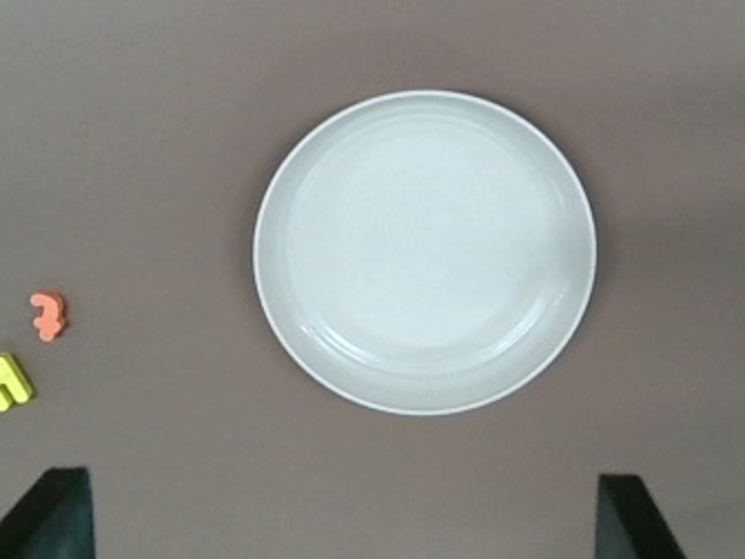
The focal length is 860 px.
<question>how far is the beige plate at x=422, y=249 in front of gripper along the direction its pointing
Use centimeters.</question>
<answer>35.3cm</answer>
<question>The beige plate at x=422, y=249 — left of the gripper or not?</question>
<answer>No</answer>
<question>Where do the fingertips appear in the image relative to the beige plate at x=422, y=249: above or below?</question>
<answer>Below</answer>
